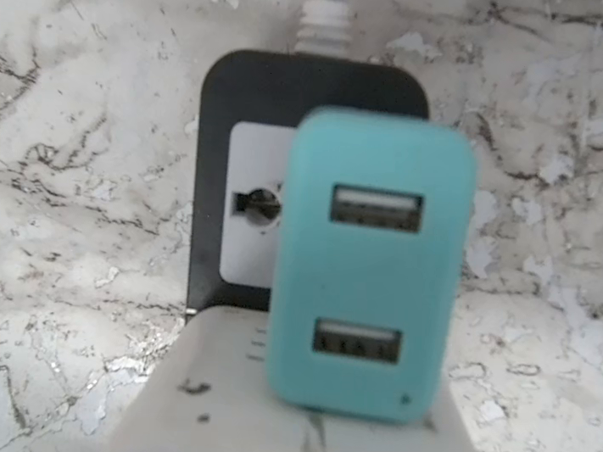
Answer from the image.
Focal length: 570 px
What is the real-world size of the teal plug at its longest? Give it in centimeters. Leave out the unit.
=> 4.1
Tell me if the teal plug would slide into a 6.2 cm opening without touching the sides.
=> yes
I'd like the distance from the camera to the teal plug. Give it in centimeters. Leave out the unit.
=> 8.0
